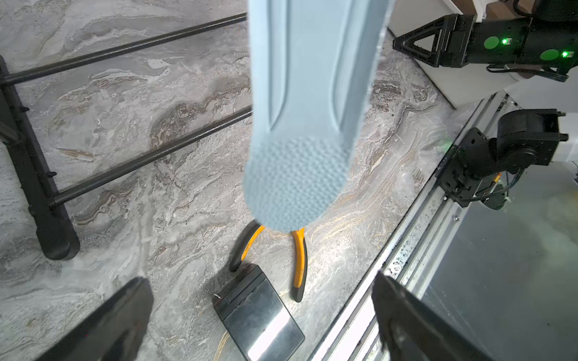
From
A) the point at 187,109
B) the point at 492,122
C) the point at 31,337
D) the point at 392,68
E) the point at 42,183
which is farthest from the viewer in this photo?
the point at 492,122

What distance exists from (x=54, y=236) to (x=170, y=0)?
42.6 cm

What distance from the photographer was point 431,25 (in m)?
0.37

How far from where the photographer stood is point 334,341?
371 millimetres

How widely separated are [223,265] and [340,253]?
18.6 centimetres

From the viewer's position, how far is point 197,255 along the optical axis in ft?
1.10

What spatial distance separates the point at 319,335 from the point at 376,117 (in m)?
0.39

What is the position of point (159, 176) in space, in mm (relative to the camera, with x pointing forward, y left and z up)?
(340, 195, 7)

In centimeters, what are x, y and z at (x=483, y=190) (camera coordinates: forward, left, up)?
(52.5, -38.4, -1.5)

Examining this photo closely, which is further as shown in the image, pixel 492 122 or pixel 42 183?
pixel 492 122

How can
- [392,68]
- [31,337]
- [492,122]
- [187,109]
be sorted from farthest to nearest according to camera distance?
[492,122] > [392,68] > [187,109] > [31,337]

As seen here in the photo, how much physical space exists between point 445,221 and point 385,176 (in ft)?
0.45

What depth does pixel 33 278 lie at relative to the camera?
26.5cm

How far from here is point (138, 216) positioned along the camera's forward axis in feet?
1.04

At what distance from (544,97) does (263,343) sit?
0.87 m

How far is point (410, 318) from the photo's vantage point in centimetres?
8.3

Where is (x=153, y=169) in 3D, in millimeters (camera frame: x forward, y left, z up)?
(339, 205, 16)

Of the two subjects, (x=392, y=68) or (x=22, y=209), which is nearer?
(x=22, y=209)

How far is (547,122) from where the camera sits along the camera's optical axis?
0.43 m

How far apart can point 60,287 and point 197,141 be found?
0.24 meters

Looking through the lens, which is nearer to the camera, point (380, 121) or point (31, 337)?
point (31, 337)

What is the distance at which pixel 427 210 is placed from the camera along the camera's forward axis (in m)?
0.49

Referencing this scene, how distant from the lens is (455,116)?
1.934ft
